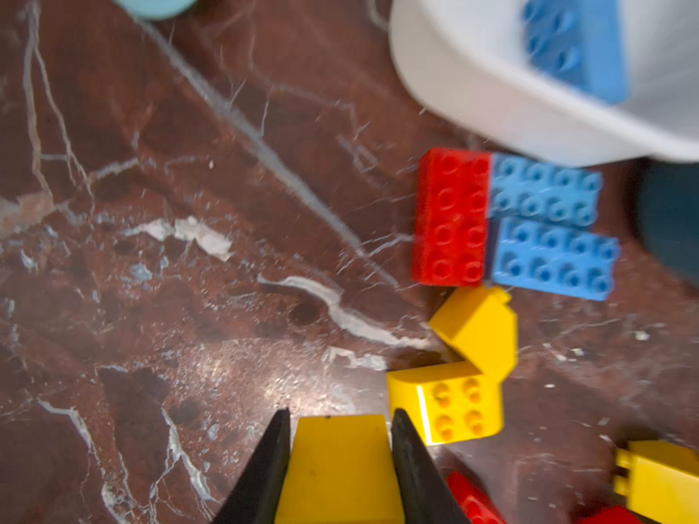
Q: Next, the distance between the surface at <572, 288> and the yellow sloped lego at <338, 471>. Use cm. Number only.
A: 14.6
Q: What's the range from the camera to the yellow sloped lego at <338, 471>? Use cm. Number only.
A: 7.6
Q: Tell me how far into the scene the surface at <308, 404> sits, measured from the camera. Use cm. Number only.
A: 16.6
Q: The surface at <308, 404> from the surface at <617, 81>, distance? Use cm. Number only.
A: 21.3
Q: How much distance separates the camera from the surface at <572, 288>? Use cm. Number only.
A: 15.4
